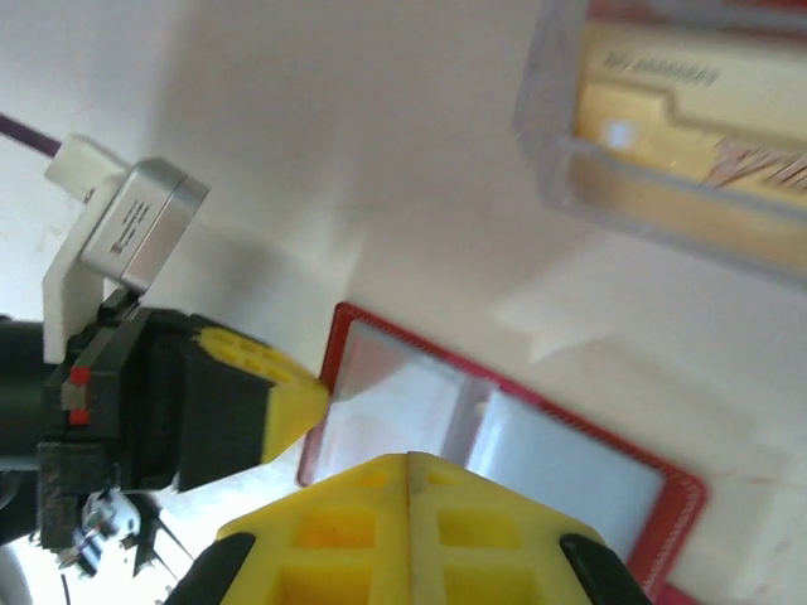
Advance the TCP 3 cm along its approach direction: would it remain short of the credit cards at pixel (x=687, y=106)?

Yes.

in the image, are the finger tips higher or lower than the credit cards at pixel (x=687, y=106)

Lower.

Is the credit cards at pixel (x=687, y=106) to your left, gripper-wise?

No.

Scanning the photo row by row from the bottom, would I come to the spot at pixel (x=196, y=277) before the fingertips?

No.

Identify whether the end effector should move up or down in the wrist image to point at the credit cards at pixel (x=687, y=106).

Up.

